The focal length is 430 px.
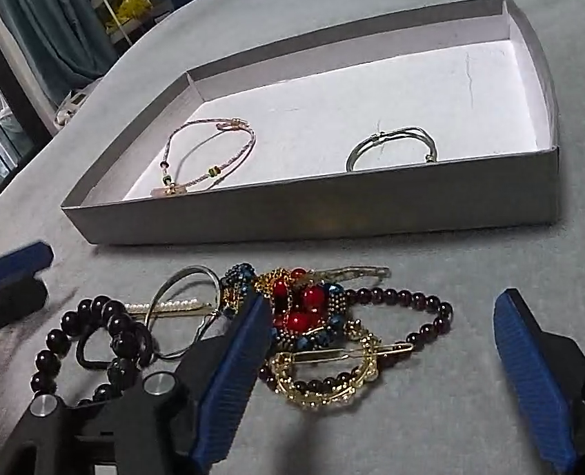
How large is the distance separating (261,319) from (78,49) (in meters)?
2.217

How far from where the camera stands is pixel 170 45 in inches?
25.91

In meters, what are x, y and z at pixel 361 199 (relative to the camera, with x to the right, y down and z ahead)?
(0.027, -0.015, 0.165)

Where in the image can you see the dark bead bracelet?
(60, 341)

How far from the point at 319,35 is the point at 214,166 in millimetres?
138

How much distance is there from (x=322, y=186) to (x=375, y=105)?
0.119 meters

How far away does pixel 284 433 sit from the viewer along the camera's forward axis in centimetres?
13.6

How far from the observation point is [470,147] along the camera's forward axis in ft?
0.637

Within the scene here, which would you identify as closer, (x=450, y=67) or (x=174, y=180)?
(x=450, y=67)

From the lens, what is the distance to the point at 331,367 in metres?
0.147

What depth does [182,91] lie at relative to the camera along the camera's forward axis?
0.371 metres

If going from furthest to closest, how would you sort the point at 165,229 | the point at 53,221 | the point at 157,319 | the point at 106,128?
the point at 106,128, the point at 53,221, the point at 165,229, the point at 157,319

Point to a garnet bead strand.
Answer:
(420, 302)

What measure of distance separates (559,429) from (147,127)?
350 millimetres

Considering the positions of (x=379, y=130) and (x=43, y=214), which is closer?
(x=379, y=130)

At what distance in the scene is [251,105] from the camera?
1.110 ft

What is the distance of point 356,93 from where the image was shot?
0.916 ft

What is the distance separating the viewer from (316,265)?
0.186 m

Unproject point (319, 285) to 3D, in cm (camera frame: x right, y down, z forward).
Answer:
(1.0, 1.9, 16.4)
